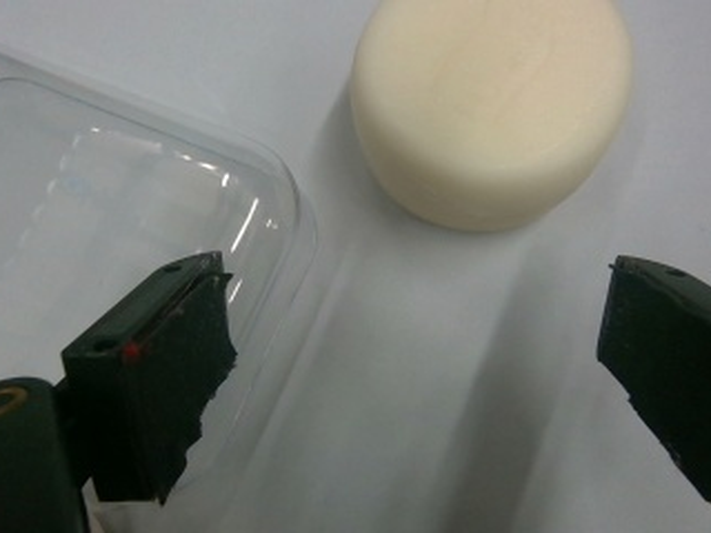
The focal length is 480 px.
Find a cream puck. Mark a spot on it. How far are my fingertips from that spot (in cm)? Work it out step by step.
Where the fingertips would meet: pixel (412, 298), depth ≈ 11.4 cm
Cream puck: pixel (492, 105), depth ≈ 10.3 cm
Ahead = object depth - fingertip depth = 10.3 - 11.4 = -1.1 cm
Right of the fingertips ≈ 1.6 cm
Down from the fingertips ≈ -4.2 cm
Straight-line distance = √(ahead² + right² + down²) = √((-1.1)² + 1.6² + (-4.2)²) = 4.6 cm
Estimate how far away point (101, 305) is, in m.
0.140
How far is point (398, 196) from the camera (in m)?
0.121
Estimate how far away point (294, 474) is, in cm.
12.5
